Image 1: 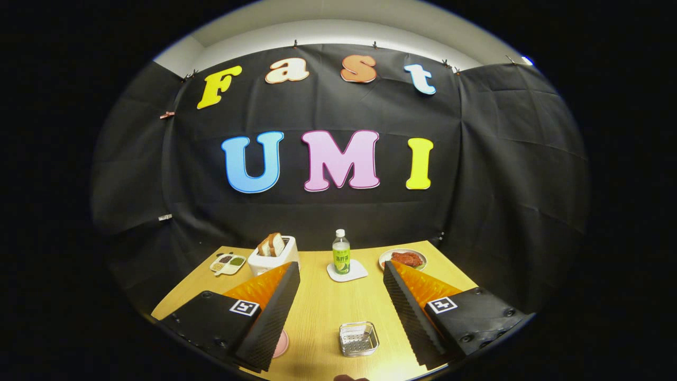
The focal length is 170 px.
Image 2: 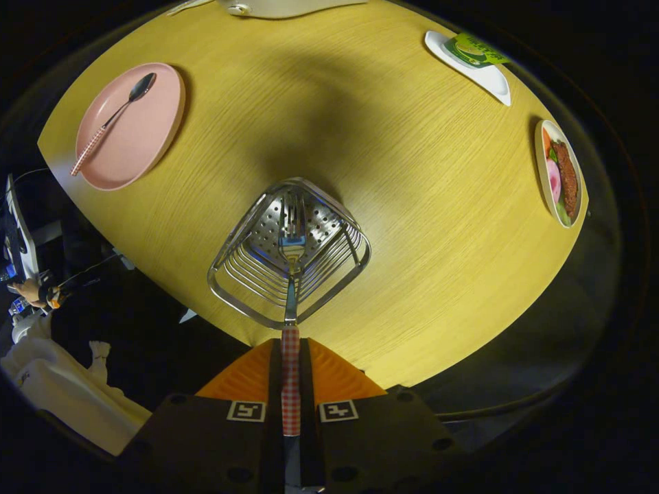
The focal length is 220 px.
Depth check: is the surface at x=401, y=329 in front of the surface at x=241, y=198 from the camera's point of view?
No
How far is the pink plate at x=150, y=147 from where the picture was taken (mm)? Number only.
166
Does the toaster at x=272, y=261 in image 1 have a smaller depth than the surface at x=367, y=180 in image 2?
No
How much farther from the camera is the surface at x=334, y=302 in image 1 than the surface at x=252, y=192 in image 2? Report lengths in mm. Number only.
237
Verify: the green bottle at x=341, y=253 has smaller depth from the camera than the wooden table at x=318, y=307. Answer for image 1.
No
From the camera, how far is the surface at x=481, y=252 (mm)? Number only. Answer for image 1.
704
